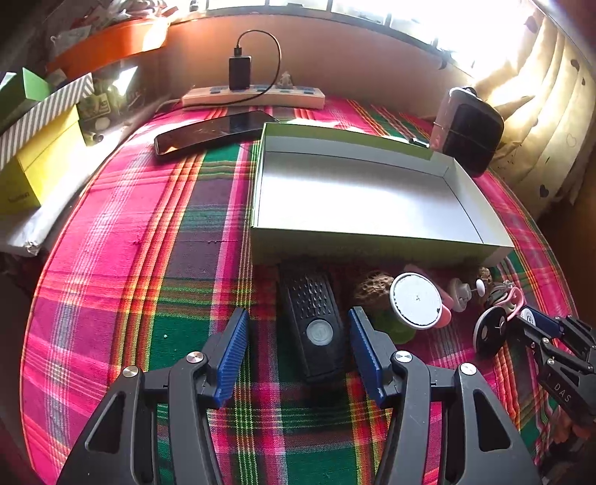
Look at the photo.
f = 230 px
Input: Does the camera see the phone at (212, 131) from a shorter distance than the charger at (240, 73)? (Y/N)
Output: Y
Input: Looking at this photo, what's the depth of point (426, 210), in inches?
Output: It's about 8.1 inches away.
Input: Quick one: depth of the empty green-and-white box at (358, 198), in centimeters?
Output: That's 19.8 centimeters.
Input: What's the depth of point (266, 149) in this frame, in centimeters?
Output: That's 22.3 centimeters.
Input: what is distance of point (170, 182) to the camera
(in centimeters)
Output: I'd say 18.8 centimeters.
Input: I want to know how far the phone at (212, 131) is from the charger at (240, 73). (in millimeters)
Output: They're about 173 millimeters apart.
